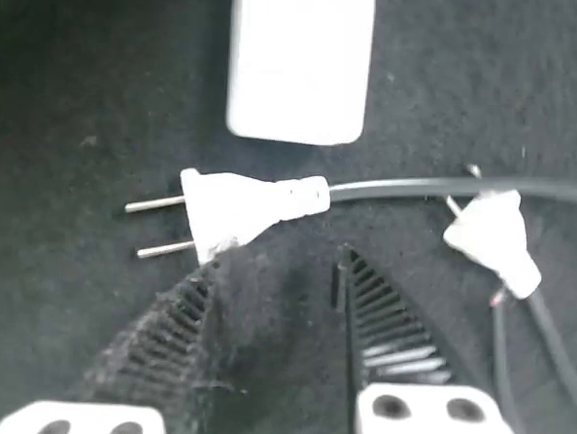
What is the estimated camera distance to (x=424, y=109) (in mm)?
135

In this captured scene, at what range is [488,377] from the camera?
0.568ft

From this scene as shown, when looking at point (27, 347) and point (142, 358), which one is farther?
point (27, 347)

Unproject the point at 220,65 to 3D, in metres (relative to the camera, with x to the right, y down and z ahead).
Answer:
(-0.017, -0.039, 0.113)

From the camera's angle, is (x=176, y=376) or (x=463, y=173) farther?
(x=463, y=173)

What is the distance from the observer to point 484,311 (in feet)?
0.54

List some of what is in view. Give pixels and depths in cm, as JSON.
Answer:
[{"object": "two-prong plug", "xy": [244, 205], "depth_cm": 12.1}, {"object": "outlet socket", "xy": [301, 58], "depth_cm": 9.9}]

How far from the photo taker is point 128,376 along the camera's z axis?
85 mm

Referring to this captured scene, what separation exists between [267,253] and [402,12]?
79 millimetres

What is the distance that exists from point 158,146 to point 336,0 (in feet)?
0.18

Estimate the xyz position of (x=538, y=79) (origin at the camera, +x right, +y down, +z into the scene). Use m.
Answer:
(0.082, -0.045, 0.146)

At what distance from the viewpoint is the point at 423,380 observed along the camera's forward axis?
0.09 m

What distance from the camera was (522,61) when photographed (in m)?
0.14

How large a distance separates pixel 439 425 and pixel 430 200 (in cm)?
8.4

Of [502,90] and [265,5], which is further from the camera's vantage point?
[502,90]

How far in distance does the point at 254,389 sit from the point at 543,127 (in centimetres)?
12.9

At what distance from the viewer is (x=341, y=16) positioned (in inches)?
3.89

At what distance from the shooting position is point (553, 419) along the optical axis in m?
0.19
